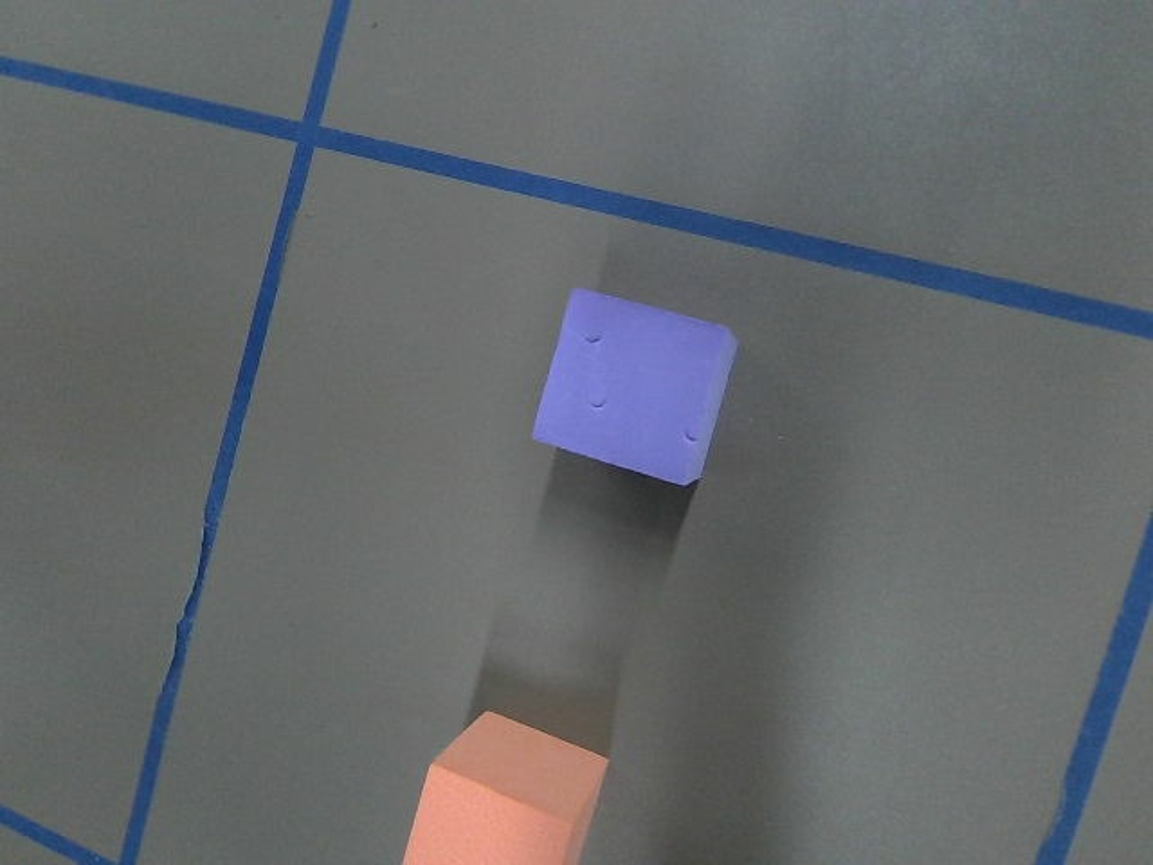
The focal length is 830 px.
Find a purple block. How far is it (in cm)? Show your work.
Pixel: (635, 388)
Opposite edges: (613, 464), (656, 309)
Size in the image = √((656 − 613)² + (464 − 309)²) = 161 px
Actual size ≈ 5.9 cm
Depth = focal length × actual size / size in the image = 830 × 5.9 / 161 = 30.4 cm
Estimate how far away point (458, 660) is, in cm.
39.2
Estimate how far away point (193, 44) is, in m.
0.424
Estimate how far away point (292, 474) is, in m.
0.412
